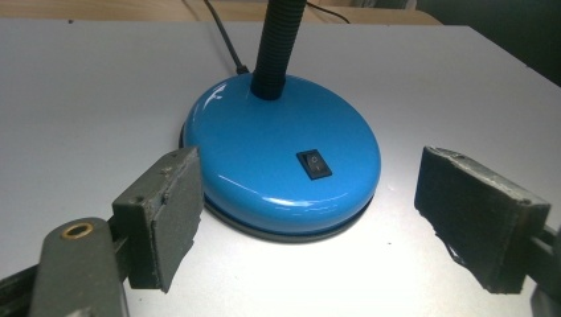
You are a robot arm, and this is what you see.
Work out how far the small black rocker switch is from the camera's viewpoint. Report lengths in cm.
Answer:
I'd say 17.6 cm.
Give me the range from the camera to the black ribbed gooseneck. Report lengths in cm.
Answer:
18.3 cm or so.
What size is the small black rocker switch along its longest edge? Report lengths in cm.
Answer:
It's 2.0 cm long.
